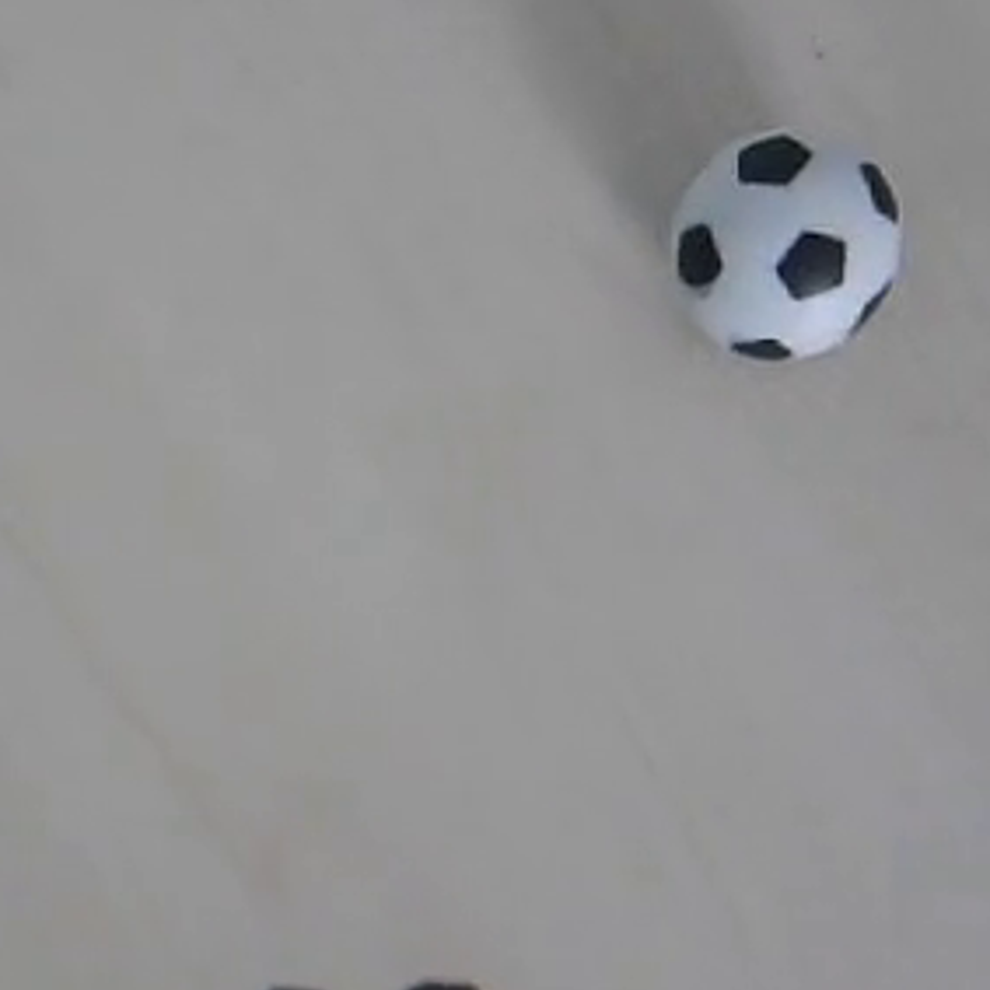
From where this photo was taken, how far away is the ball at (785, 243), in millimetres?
259 millimetres

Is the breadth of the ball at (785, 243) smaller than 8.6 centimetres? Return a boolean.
true

